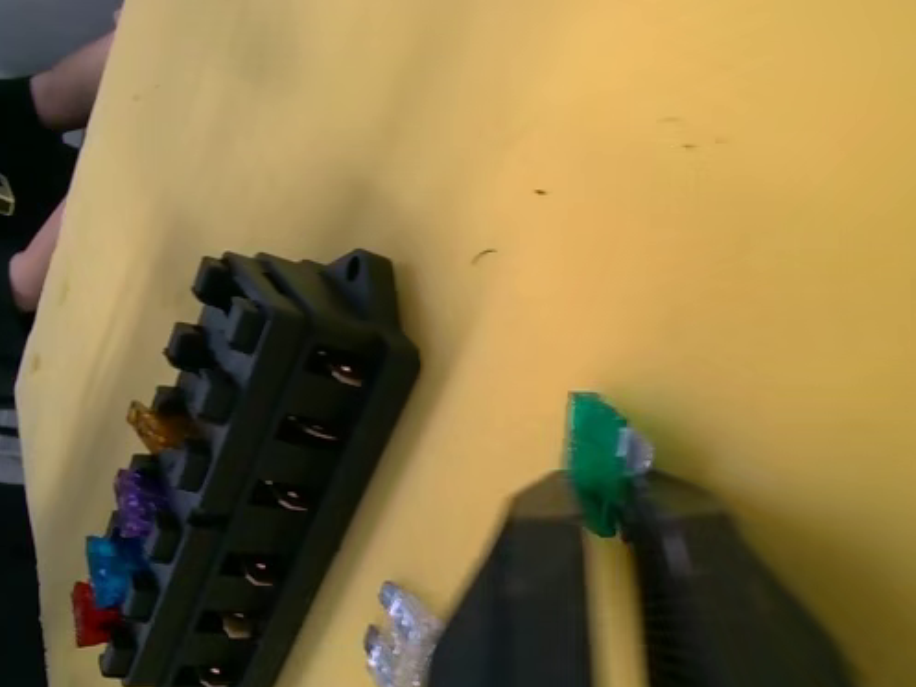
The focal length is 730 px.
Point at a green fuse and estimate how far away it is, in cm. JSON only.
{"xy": [590, 461], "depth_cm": 9.7}
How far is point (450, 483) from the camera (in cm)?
12.7
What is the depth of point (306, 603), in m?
0.157
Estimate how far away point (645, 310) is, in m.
0.099
